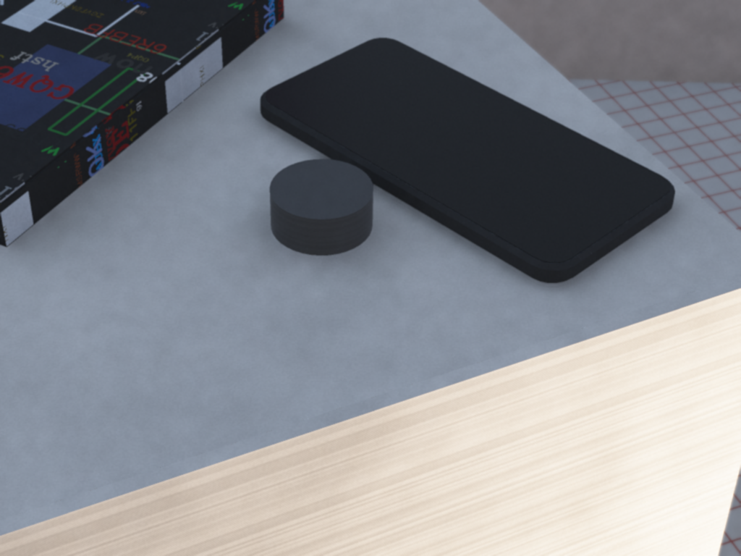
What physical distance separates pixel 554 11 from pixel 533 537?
107.53 inches

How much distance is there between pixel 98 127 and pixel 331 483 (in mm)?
160

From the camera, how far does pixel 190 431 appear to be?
422 millimetres

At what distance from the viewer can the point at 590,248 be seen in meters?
0.480

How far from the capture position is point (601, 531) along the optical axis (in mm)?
524

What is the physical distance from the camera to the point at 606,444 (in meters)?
0.494

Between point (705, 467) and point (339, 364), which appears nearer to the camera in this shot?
point (339, 364)

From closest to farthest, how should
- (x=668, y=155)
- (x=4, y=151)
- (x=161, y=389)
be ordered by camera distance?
(x=161, y=389) < (x=4, y=151) < (x=668, y=155)

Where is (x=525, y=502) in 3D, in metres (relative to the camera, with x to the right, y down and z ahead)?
(0.052, 0.075, 0.492)

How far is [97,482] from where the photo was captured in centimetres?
40.6

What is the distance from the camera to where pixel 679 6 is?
3123 mm

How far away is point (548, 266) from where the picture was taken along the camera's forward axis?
1.551 ft

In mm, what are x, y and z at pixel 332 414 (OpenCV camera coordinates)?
(-11, 40, 428)

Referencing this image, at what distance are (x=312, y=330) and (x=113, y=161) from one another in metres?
0.117

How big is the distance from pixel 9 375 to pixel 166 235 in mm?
80

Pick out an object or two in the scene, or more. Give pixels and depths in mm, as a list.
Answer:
- cap (321, 207): 482 mm

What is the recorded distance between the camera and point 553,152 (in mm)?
522

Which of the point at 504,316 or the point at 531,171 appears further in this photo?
the point at 531,171
